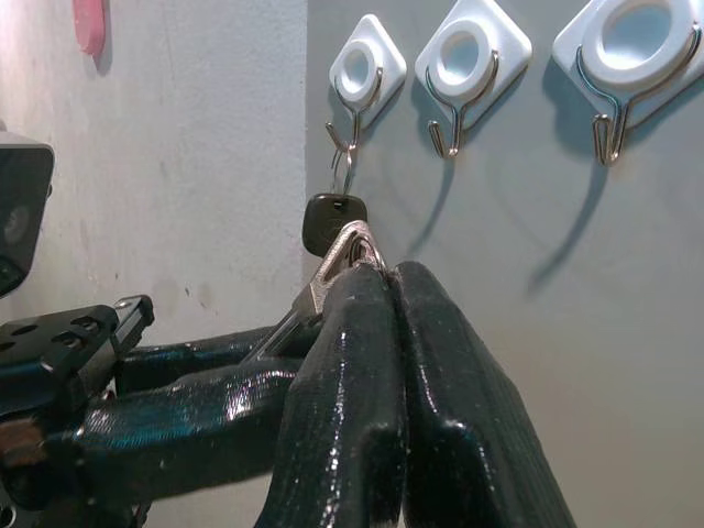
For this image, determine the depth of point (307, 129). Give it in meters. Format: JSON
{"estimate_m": 0.27}
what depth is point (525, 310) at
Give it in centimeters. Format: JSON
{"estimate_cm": 17}
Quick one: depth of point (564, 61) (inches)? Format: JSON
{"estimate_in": 6}
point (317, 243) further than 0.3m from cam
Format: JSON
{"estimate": false}
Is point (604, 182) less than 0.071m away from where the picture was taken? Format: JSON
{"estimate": false}
